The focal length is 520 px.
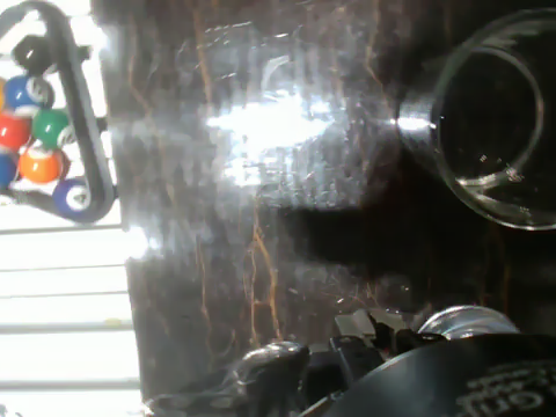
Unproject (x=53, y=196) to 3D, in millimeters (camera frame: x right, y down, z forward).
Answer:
(-150, -8, 352)

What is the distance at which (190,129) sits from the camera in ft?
1.091

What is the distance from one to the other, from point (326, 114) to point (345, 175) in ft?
0.131

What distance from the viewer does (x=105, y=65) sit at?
0.327 metres

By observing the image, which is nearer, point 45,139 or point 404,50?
point 404,50

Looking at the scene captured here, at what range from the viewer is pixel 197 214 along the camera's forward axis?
1.122ft

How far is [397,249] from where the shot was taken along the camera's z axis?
33.4 cm

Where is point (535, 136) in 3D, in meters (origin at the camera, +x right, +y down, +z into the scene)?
(0.150, -0.042, 0.308)

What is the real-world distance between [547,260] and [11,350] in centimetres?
36.8

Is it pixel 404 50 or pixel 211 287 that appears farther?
pixel 211 287

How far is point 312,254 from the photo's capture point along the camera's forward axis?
0.340 m

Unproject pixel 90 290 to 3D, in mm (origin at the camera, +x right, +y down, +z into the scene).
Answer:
(-129, 56, 362)

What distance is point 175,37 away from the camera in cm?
32.3

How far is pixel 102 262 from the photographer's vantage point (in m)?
0.358

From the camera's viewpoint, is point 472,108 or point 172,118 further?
point 172,118

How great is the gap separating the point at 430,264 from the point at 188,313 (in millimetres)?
163

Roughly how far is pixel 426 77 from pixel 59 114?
224 millimetres

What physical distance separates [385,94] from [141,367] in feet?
0.805

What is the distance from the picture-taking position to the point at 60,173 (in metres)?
0.347

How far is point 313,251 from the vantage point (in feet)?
1.113

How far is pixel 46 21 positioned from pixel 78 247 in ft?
0.475
